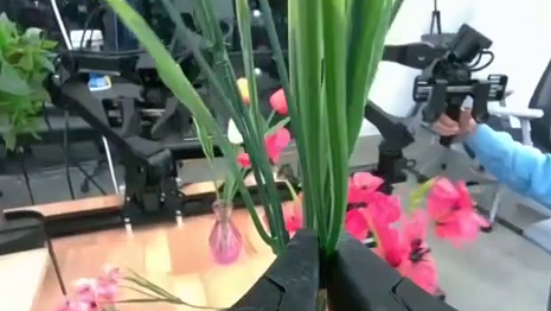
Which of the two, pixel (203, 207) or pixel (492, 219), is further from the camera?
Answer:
pixel (492, 219)
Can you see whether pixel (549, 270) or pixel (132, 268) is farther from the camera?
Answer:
pixel (549, 270)
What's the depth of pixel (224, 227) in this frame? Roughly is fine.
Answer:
2 ft
